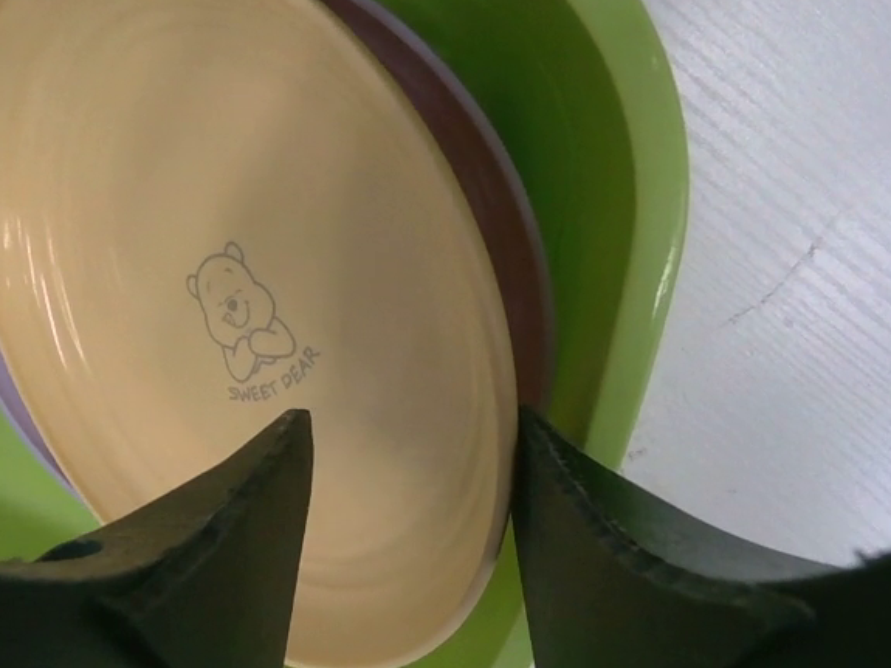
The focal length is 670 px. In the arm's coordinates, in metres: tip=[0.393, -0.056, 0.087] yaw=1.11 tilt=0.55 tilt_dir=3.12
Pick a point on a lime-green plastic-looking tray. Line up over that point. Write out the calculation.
Lime-green plastic-looking tray: pixel (522, 42)
Going straight down, the gripper lands at: (430, 384)
Error right in the picture ≈ 0.015 m
Error up in the picture ≈ 0.079 m
Picture right, in the arm's axes = (cos(yaw), sin(yaw)) = (cos(1.11), sin(1.11)) = (0.445, 0.896)
Picture up, in the arm's axes = (-sin(yaw), cos(yaw)) = (-0.896, 0.445)
Move = error right · picture right + error up · picture up = 0.015 · (0.445, 0.896) + 0.079 · (-0.896, 0.445) = (-0.064, 0.049) m
New position = tip + move = (0.393, -0.056) + (-0.064, 0.049) = (0.329, -0.007) m
Distance to move = √((-0.064)² + 0.049²) = 0.081 m
Already lined up (within 0.02 m)? 0.081 ≥ 0.02, so no
